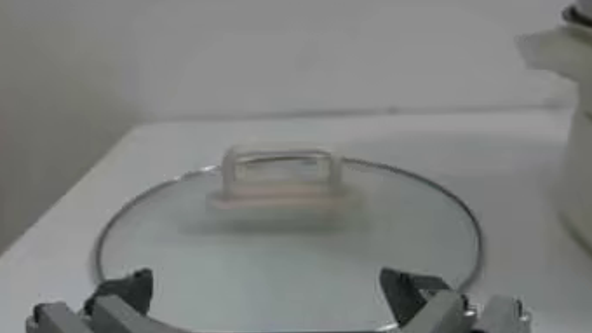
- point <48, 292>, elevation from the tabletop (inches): 0
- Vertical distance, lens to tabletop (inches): 8
